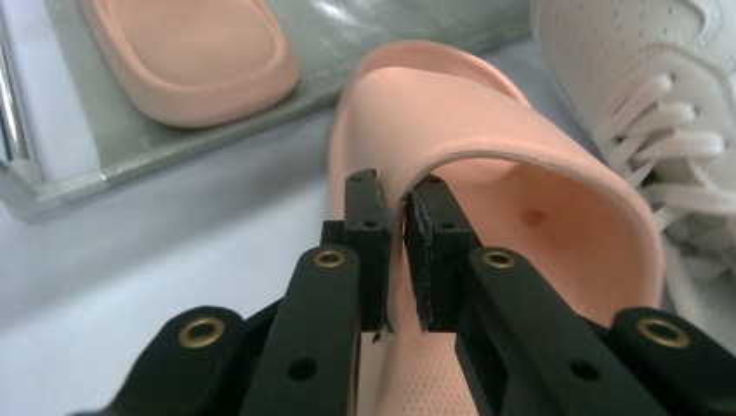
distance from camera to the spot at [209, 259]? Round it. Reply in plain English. The spot at [209, 259] appears at a camera distance of 16 cm.
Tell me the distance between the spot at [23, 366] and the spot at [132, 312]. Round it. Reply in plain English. The estimated distance from the spot at [132, 312] to the spot at [23, 366] is 4 cm.
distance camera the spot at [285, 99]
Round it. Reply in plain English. The range from the camera to the spot at [285, 99] is 21 cm.
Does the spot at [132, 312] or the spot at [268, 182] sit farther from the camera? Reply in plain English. Looking at the spot at [132, 312] and the spot at [268, 182], the one further back is the spot at [268, 182].
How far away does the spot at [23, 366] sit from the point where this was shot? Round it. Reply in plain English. Relative to the camera, the spot at [23, 366] sits at a depth of 14 cm.
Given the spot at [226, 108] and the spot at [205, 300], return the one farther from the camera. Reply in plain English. Depth comparison of the spot at [226, 108] and the spot at [205, 300]: the farther is the spot at [226, 108].
